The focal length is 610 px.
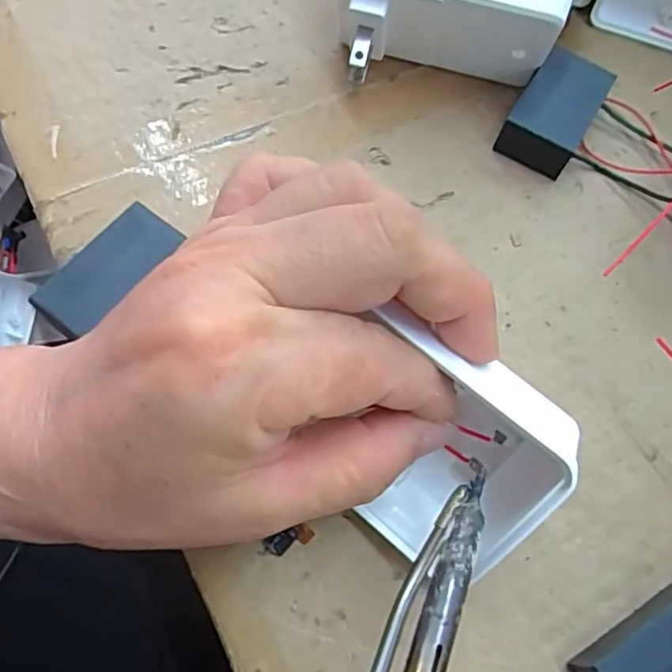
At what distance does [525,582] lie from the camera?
0.593ft

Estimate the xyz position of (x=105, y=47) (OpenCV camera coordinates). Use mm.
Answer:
(-96, -120, 253)

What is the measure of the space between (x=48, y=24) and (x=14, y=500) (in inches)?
8.21

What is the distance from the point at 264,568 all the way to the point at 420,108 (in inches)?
7.46

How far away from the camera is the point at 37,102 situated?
239 millimetres

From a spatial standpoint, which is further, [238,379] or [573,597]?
[573,597]

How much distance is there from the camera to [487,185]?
240 mm

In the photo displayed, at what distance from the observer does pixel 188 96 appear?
248mm

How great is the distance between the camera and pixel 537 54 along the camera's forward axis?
0.772ft

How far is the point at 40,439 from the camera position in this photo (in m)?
0.14

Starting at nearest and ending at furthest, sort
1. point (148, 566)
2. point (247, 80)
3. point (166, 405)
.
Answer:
point (166, 405), point (247, 80), point (148, 566)

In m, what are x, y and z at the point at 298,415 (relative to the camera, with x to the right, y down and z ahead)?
(-0.008, 0.016, 0.123)

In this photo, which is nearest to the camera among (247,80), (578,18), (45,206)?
(45,206)

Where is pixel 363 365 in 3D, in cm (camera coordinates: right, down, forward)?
(0.6, 0.6, 12.8)

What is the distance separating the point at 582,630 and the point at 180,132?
221 millimetres

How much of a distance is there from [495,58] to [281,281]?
173 mm

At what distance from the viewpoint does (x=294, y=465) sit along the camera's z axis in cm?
14.2

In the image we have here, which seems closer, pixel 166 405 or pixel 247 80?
pixel 166 405

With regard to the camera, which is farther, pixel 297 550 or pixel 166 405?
pixel 297 550

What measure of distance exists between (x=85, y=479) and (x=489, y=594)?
0.389 feet

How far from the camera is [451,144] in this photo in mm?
247

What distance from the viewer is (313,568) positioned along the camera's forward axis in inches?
7.03

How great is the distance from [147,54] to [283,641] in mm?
229
